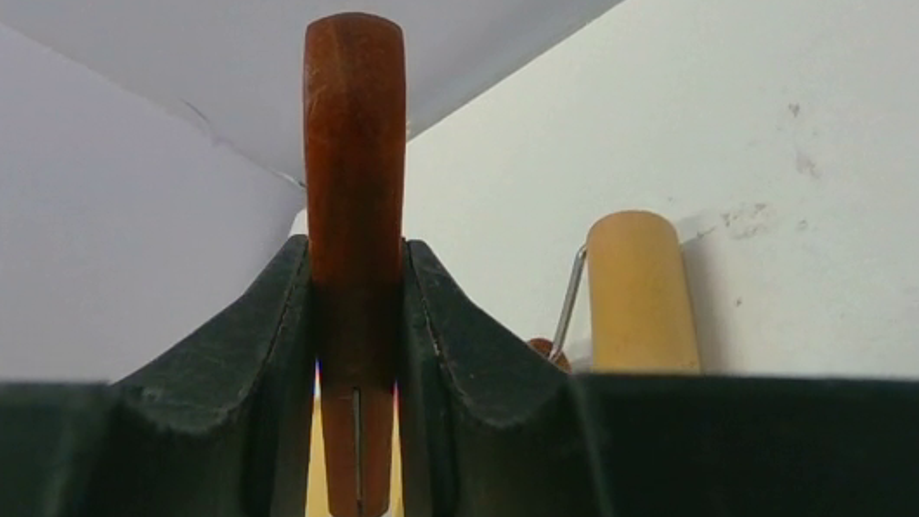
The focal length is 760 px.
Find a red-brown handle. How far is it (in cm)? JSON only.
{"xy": [354, 115], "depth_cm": 10.0}
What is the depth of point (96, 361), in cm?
74.0
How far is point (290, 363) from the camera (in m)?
0.09
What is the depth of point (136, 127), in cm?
84.5
